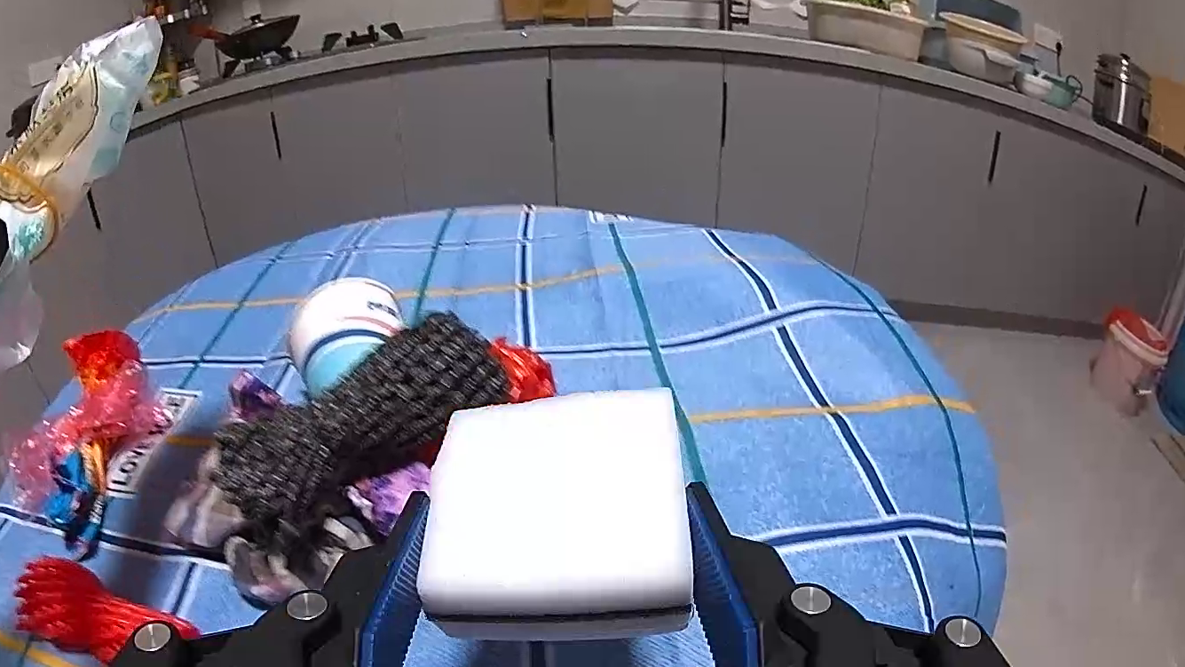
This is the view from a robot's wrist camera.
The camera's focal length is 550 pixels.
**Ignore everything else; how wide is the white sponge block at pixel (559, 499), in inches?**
Something like 2.1 inches.

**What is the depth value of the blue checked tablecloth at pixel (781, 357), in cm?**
29.6 centimeters or so.

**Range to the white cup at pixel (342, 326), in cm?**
Estimated at 25.8 centimeters.

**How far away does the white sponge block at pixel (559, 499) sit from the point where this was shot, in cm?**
Close to 10.9 centimeters.

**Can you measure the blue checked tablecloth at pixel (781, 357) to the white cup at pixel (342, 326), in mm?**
My estimate is 239 millimeters.

